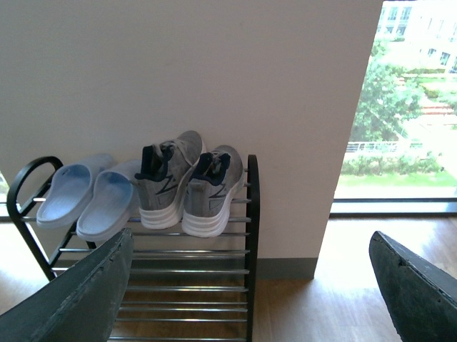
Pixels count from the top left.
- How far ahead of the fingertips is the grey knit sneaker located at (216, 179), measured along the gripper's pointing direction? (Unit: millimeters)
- Looks like 315 millimeters.
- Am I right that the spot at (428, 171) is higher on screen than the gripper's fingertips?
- Yes.
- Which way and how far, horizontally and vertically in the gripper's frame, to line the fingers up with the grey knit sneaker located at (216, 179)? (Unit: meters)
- The alignment correction needed for the grey knit sneaker located at (216, 179) in the gripper's frame is 0.03 meters left and 0.17 meters down.
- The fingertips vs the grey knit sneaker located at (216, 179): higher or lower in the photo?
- In the photo, the fingertips appear lower than the grey knit sneaker located at (216, 179).
